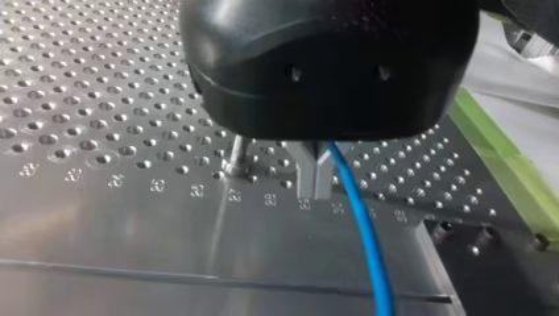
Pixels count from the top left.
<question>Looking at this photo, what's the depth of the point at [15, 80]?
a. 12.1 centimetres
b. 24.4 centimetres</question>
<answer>b</answer>
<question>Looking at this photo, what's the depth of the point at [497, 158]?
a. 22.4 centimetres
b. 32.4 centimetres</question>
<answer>b</answer>
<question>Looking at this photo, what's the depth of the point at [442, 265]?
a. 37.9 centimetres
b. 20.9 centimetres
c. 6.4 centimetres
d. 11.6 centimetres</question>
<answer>b</answer>
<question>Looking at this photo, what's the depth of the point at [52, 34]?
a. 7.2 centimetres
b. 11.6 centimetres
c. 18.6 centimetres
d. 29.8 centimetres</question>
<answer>d</answer>
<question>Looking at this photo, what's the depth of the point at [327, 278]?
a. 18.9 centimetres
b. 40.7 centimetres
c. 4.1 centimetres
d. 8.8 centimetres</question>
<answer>a</answer>
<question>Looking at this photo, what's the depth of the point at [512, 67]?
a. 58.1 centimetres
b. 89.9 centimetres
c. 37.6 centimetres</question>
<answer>a</answer>
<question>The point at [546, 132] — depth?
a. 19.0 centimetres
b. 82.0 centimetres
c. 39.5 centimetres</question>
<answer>c</answer>
